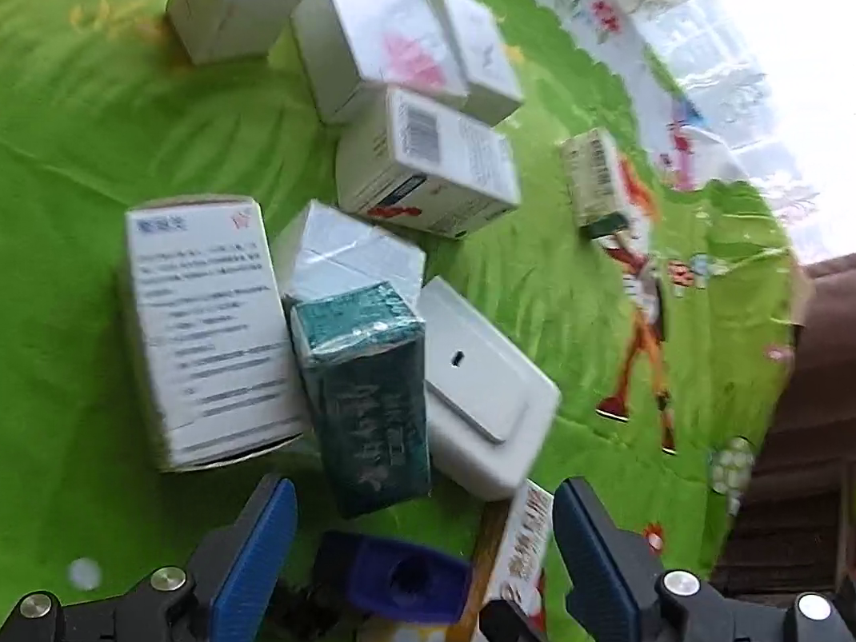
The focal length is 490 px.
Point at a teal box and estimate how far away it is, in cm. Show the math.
Pixel: (364, 396)
Opposite edges: (309, 411), (423, 387)
Size in pixels = √((423 − 309)² + (411 − 387)²) = 116 px
Real size ≈ 3.0 cm
Distance from the camera = focal length × real size ÷ size in pixels = 490 × 3.0 ÷ 116 = 12.7 cm
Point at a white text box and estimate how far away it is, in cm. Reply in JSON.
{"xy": [204, 328], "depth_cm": 11.4}
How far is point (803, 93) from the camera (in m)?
0.443
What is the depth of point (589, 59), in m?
0.407
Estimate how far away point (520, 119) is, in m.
0.307
